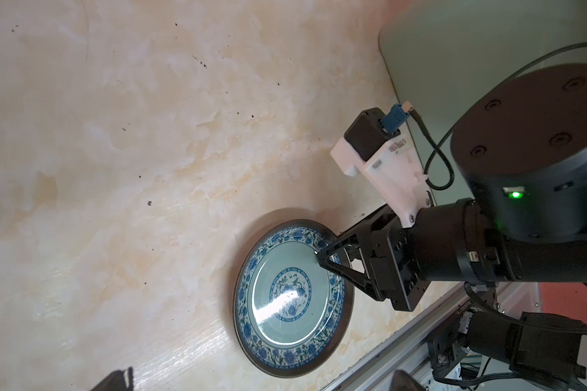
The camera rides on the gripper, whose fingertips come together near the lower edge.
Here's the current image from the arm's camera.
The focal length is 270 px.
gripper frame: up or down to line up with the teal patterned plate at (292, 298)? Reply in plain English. To aim directly at the teal patterned plate at (292, 298), the end effector must shift, in its own frame, down.
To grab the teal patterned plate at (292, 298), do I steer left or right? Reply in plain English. To grasp the teal patterned plate at (292, 298), the jaws have to slide right.
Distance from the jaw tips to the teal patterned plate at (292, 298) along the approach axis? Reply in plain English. Only counting the approach direction, the teal patterned plate at (292, 298) is forward of the fingertip plane by 16.5 cm.
